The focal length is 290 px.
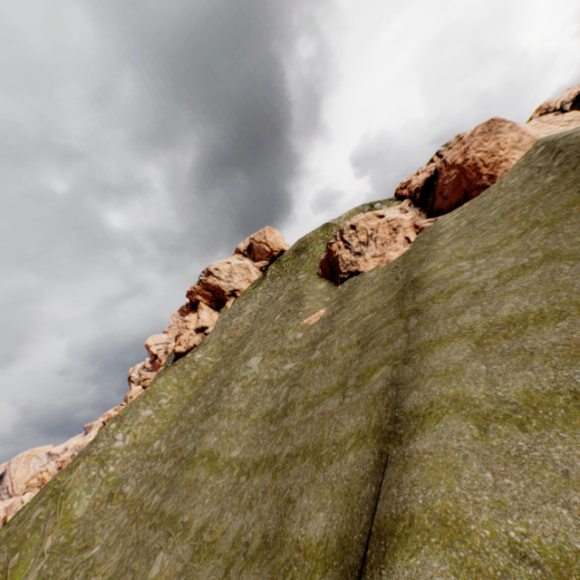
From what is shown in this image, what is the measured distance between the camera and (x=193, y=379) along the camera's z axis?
34531 mm

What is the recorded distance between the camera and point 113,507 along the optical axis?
20969 millimetres

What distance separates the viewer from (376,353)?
43.4 feet

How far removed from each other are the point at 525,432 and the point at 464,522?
229 centimetres

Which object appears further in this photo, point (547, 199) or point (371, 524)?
point (547, 199)

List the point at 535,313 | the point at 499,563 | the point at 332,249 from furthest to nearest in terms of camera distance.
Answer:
the point at 332,249 → the point at 535,313 → the point at 499,563

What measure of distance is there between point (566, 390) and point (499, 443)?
191 centimetres

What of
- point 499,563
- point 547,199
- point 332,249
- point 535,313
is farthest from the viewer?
point 332,249

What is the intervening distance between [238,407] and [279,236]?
51879mm

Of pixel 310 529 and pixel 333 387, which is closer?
pixel 310 529

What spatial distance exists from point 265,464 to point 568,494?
38.0ft

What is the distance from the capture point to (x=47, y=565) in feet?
61.8

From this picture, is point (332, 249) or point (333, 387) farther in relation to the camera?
point (332, 249)

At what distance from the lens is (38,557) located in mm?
19578

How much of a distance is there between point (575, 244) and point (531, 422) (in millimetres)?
7504

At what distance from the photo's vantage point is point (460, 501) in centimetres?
540

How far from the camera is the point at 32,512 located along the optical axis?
935 inches

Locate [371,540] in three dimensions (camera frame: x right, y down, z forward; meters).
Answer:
(1.70, 5.27, 6.09)

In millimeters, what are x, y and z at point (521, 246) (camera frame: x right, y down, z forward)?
(9700, -1803, 12148)

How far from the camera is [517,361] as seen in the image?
756 centimetres

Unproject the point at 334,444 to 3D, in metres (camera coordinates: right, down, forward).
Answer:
(1.64, 5.65, 10.61)

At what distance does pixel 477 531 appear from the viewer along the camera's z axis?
193 inches

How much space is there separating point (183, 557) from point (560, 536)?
538 inches
